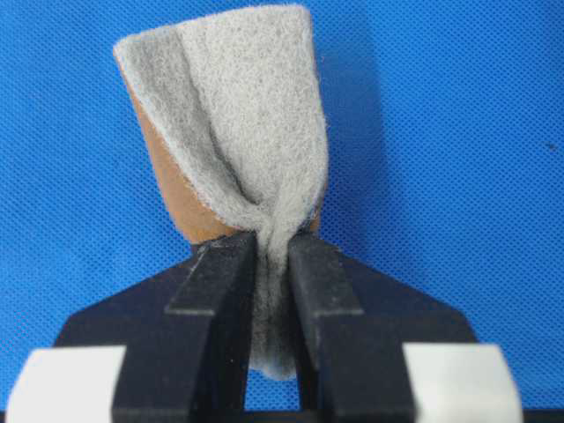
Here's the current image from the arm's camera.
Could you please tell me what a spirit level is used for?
A spirit level is used to check whether a surface is perfectly horizontal or vertical.

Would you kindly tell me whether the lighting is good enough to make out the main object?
Yes, the lighting is bright enough to see the main object clearly.

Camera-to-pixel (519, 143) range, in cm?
18.4 cm.

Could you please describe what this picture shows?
A gripper with dark fingertips pinches a soft, greyish-white, cloth-like item with a brown part, above a blue textured surface.

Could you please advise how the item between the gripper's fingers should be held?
Pinch it gently but securely

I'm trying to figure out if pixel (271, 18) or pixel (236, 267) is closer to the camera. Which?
Pixel (236, 267).

